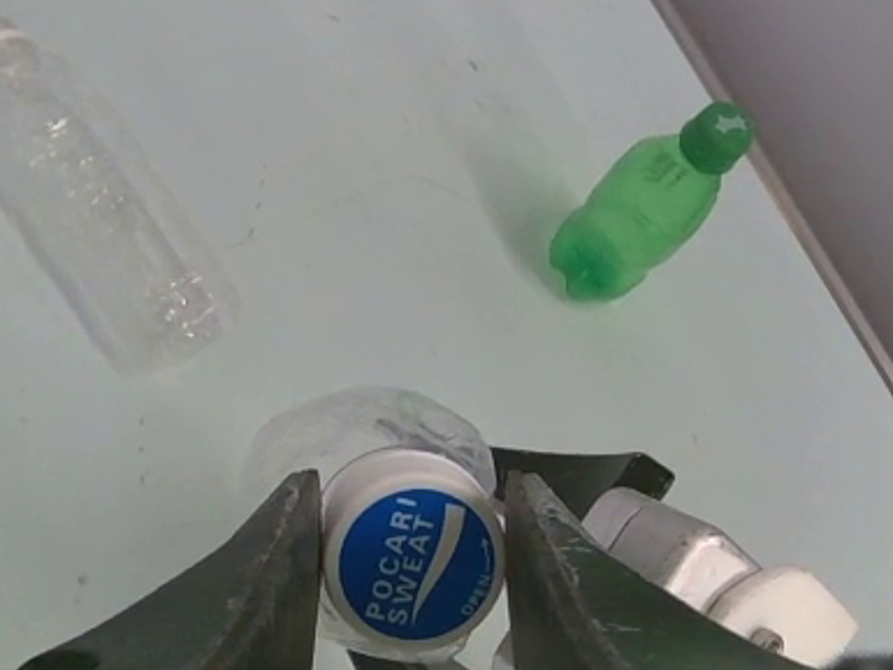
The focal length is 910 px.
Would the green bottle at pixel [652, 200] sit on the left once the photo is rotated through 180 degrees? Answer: yes
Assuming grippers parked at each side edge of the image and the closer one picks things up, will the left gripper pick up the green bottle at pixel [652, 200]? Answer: no
